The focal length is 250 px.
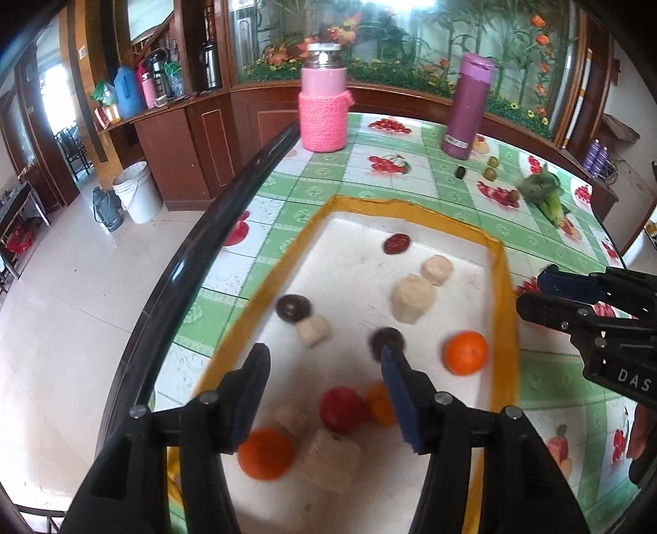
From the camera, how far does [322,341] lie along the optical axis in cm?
19.0

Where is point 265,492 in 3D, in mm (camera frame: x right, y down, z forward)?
(-40, 139, 121)

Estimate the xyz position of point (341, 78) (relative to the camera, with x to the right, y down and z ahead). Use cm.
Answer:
(2.4, -29.6, 27.6)

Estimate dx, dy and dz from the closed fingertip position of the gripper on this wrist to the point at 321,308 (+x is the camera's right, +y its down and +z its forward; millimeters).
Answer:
(-2, -14, 76)

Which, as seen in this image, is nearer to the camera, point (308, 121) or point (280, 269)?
point (280, 269)

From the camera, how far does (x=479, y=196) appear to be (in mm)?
320

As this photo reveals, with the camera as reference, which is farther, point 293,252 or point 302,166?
point 302,166

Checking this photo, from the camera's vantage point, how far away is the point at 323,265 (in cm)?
23.2

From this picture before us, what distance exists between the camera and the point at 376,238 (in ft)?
0.832

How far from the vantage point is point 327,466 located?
0.113 meters

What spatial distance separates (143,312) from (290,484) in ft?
0.688

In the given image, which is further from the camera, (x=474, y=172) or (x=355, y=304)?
(x=474, y=172)

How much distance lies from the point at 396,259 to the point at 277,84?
3.819ft

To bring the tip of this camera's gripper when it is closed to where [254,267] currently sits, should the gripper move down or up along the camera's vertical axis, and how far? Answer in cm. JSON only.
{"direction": "up", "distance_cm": 5.0}

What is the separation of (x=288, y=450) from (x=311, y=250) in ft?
0.574

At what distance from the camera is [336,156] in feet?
1.197

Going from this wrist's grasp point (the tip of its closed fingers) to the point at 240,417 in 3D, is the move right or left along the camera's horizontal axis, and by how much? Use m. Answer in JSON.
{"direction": "left", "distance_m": 0.028}

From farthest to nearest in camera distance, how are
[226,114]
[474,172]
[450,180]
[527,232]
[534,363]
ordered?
[226,114] → [474,172] → [450,180] → [527,232] → [534,363]

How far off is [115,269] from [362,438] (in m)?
1.705

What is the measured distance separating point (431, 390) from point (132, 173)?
1936 mm

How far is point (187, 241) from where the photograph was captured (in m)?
0.262

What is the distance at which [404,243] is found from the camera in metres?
0.236

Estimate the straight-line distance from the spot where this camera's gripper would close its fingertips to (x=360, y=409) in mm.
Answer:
51

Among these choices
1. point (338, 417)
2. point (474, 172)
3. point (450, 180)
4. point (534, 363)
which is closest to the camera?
point (338, 417)

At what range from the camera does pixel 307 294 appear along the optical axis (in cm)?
21.4

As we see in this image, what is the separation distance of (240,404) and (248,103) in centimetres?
136.8

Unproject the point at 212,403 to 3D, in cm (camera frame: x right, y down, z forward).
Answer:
(-3.6, 4.0, 7.0)
